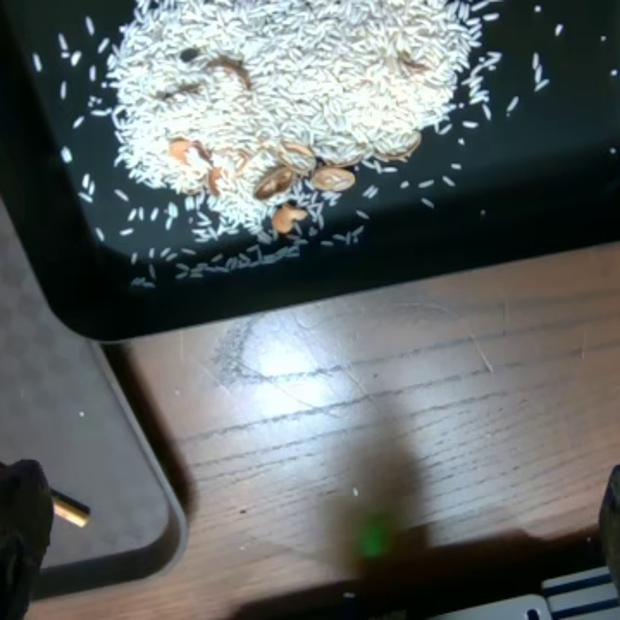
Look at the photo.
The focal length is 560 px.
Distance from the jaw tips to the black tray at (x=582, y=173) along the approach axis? 7 inches
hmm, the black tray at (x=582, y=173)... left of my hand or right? right
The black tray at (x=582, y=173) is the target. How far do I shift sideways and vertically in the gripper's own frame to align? 5 inches to the right / 1 inch up
